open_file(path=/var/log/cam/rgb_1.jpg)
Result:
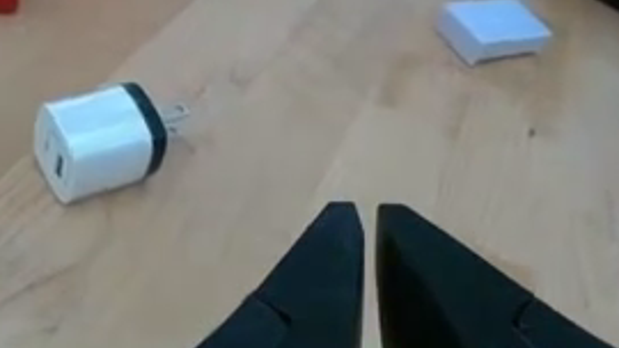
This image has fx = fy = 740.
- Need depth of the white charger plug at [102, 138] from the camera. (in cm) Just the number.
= 23.5
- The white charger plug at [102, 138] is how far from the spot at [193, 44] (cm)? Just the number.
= 10.2
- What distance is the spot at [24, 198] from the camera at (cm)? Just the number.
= 24.3
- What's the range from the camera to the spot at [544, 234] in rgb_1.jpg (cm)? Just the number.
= 32.5
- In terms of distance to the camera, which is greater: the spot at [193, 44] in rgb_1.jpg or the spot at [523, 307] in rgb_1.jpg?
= spot at [193, 44] in rgb_1.jpg
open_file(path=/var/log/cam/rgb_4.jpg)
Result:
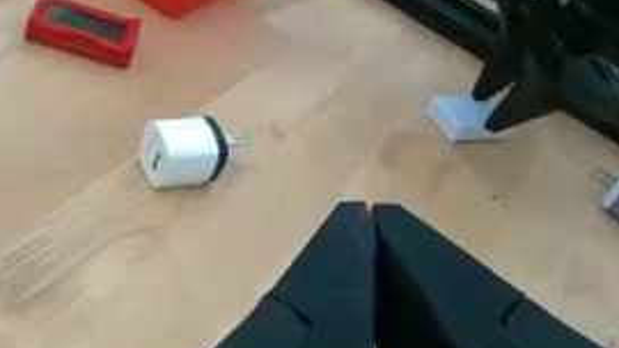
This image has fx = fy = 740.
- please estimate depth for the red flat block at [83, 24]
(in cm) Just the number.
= 42.7
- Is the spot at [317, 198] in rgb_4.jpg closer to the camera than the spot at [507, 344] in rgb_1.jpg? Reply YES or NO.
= NO.
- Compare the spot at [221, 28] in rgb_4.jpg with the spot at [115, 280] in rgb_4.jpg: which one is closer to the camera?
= spot at [115, 280] in rgb_4.jpg
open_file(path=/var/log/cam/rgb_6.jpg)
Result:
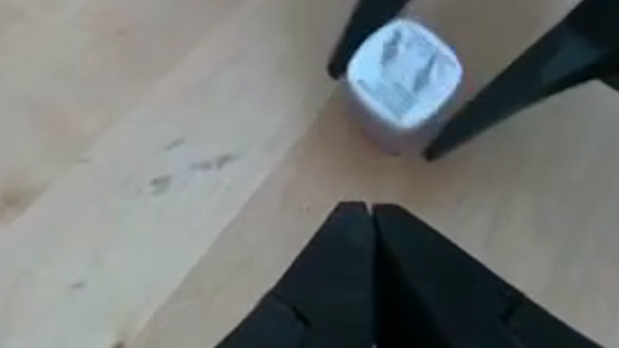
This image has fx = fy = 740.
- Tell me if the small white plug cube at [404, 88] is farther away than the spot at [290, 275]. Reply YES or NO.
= YES.
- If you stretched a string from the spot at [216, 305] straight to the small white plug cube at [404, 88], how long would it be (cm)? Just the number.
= 8.3
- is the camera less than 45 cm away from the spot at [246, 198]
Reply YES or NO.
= YES.
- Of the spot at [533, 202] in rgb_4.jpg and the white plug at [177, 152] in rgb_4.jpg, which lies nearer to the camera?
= white plug at [177, 152] in rgb_4.jpg
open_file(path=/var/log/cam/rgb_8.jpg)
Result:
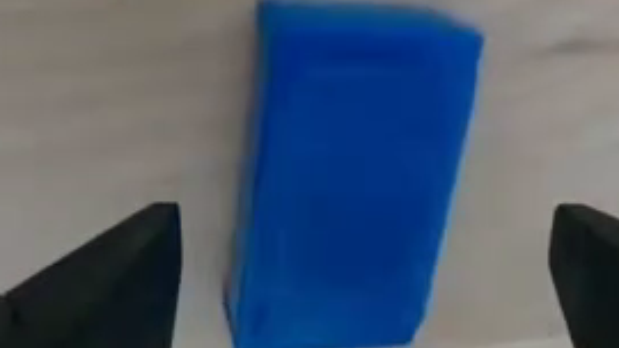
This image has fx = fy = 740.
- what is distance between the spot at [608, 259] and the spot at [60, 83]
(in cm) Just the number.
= 8.4
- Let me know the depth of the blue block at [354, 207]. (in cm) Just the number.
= 12.7
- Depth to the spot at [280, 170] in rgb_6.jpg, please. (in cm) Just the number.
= 23.5
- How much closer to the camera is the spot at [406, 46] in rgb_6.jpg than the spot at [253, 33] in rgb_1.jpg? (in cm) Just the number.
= 12.0
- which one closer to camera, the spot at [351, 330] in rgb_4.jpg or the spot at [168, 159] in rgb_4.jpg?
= spot at [351, 330] in rgb_4.jpg
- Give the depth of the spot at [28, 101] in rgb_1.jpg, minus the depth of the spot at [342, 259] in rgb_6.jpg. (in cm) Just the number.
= 18.4
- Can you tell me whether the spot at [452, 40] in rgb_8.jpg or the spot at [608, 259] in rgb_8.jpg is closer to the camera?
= spot at [608, 259] in rgb_8.jpg
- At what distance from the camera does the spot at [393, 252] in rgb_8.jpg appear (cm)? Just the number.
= 13.4
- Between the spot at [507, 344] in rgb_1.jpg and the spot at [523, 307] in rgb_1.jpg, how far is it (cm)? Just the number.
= 0.8
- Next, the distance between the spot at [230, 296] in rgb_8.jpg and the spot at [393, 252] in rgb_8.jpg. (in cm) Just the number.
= 3.1
